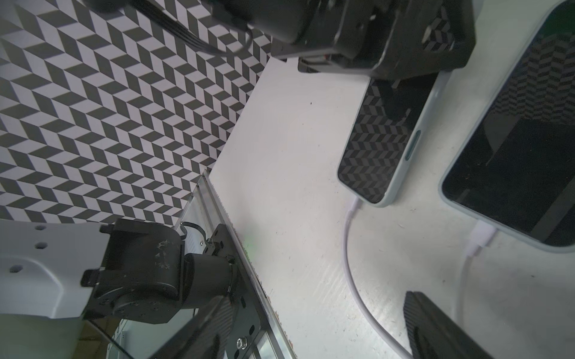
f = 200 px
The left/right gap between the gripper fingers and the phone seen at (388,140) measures 7.9 centimeters to the right.
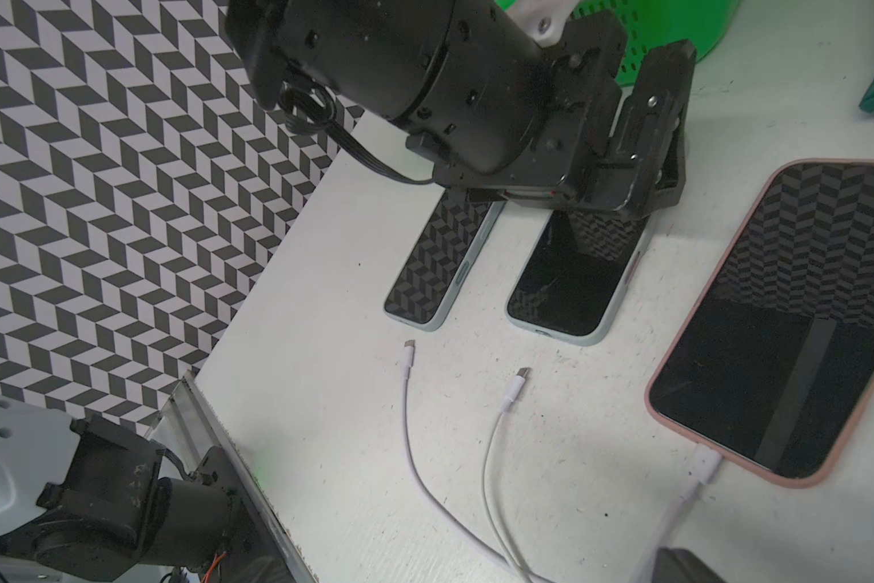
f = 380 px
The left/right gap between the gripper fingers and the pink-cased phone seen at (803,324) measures 16.5 centimeters to the right.
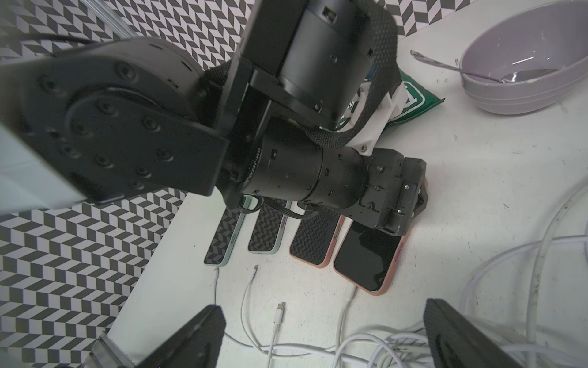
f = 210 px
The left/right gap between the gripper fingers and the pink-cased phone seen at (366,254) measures 7.1 centimeters to the right.
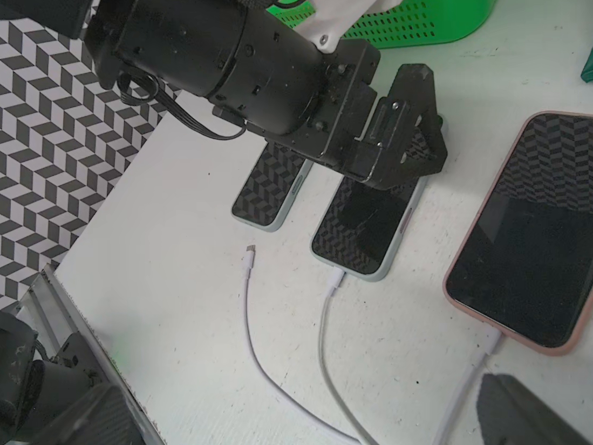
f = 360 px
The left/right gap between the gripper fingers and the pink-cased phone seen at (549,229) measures 17.2 centimeters to the right.
